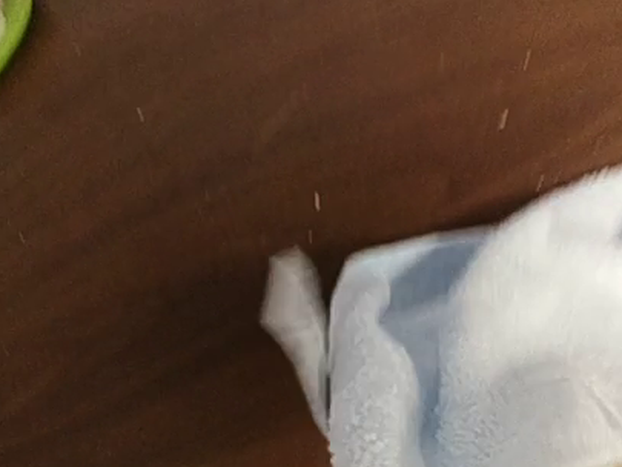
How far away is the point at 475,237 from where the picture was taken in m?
0.274

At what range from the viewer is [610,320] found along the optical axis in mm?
208

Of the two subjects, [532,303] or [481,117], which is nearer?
[532,303]

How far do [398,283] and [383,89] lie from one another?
0.132 m

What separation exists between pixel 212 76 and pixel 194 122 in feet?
0.123

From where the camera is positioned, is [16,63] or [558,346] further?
[16,63]

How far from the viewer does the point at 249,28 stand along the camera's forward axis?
0.360m

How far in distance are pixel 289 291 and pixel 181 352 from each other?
0.077 metres

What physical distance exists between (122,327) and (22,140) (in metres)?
0.197

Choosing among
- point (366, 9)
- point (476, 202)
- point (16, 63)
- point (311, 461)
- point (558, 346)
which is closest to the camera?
point (558, 346)

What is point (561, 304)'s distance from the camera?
212 millimetres

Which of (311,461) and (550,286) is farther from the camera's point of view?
(311,461)

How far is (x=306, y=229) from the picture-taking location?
1.001ft

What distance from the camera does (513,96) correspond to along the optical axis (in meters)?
0.299

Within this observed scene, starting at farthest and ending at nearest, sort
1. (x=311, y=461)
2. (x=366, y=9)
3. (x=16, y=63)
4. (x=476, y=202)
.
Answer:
1. (x=16, y=63)
2. (x=366, y=9)
3. (x=476, y=202)
4. (x=311, y=461)

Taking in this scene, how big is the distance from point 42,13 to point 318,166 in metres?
0.344

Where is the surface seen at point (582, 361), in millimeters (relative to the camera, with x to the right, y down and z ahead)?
(122, 57, 205)

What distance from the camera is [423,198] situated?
294 mm

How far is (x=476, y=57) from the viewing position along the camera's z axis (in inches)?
12.30

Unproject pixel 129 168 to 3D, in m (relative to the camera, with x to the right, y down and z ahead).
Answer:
(-0.128, -0.046, 0.348)

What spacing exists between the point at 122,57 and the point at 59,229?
0.144 metres

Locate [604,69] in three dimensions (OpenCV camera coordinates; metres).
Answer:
(0.190, -0.110, 0.290)

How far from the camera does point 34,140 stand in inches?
15.05
